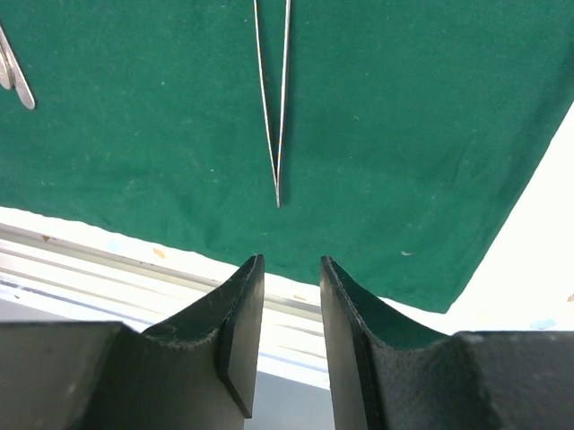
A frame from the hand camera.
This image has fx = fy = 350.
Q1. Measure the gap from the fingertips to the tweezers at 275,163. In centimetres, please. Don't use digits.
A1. Eight centimetres

